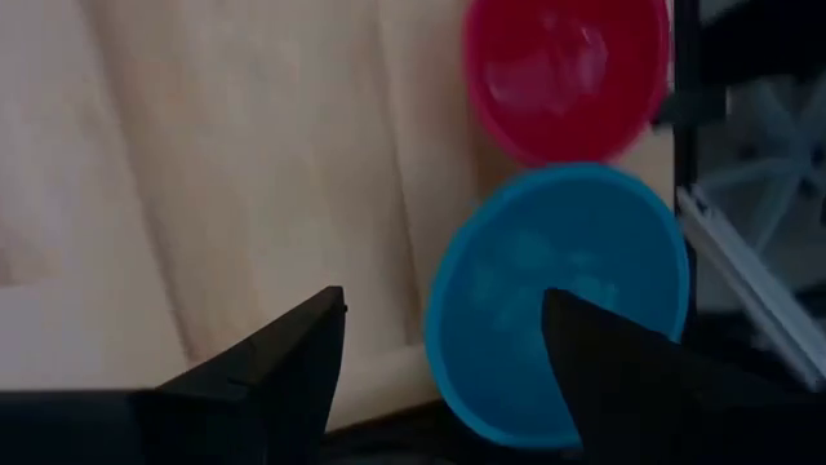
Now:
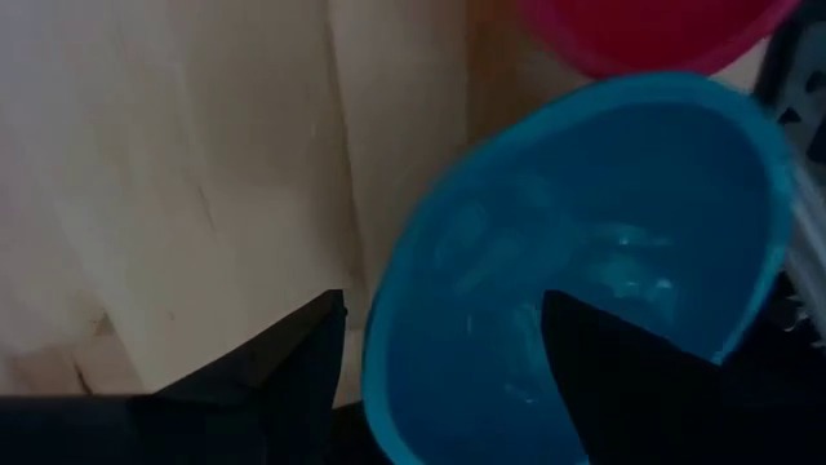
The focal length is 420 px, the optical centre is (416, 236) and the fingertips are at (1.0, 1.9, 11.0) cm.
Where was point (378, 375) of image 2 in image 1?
[438, 358]
